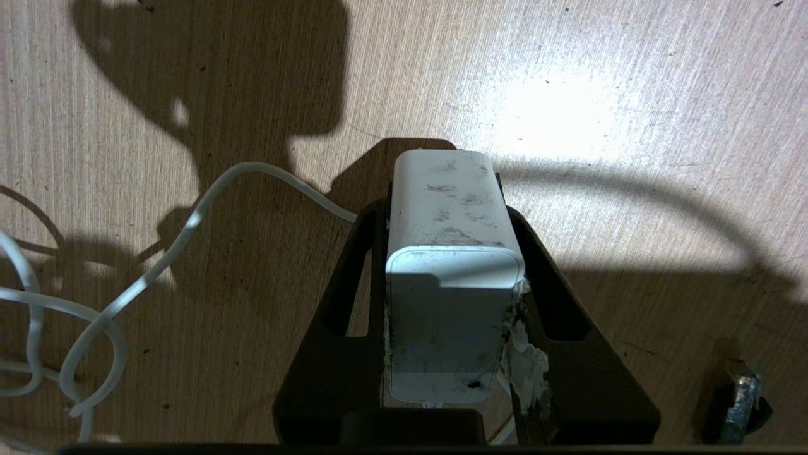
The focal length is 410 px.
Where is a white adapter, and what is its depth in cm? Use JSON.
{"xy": [451, 252], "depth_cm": 8.7}
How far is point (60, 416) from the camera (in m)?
0.171
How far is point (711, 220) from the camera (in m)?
0.140
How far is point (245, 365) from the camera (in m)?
0.161
